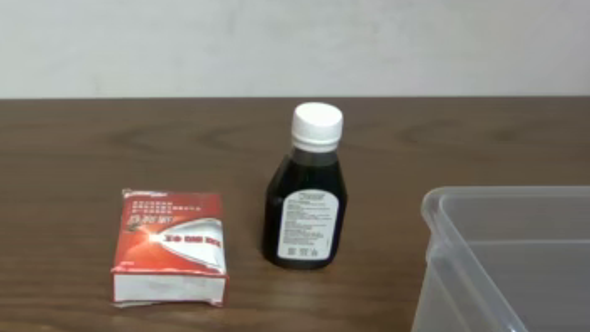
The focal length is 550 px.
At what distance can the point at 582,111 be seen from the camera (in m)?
0.694

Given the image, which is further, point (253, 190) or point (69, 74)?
point (69, 74)

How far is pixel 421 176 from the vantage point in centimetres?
51.1

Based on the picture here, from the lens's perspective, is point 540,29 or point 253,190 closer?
point 253,190

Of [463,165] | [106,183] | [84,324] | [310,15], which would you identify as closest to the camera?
[84,324]

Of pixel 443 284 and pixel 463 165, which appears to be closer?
pixel 443 284

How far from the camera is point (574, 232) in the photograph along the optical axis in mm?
307

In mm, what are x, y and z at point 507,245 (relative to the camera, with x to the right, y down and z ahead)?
(108, 42, 302)

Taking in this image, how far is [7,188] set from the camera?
0.414 meters

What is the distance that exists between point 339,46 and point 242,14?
0.115 meters

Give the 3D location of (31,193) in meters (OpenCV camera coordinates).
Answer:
(-0.213, 0.022, 0.412)

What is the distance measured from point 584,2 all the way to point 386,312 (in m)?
0.484

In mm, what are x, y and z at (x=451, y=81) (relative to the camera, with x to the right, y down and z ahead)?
(178, -98, 672)

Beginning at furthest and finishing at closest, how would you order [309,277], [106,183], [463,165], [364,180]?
[463,165] → [364,180] → [106,183] → [309,277]

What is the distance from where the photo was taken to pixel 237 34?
581 mm

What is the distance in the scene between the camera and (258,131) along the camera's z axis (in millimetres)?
552

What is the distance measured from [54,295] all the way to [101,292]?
29 millimetres

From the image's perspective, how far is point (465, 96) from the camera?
69.3 centimetres

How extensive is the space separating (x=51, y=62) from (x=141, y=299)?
0.338 meters

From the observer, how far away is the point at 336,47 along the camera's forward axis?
2.020 ft

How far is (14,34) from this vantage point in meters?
0.523

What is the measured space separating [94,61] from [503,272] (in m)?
0.440

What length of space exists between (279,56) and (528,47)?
29.0 centimetres
